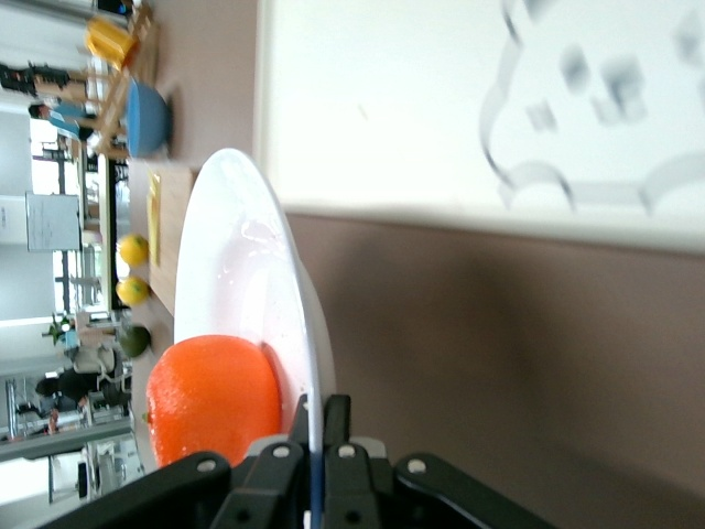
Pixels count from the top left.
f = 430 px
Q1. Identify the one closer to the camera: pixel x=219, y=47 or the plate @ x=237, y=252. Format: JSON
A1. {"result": "plate @ x=237, y=252"}

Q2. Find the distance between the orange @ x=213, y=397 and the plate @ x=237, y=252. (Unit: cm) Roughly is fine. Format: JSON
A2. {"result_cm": 9}

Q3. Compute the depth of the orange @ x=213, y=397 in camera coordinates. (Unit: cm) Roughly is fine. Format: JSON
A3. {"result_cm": 20}

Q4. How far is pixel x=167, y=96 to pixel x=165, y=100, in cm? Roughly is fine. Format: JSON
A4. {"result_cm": 2}

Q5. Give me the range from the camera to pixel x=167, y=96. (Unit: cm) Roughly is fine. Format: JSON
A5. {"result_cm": 75}

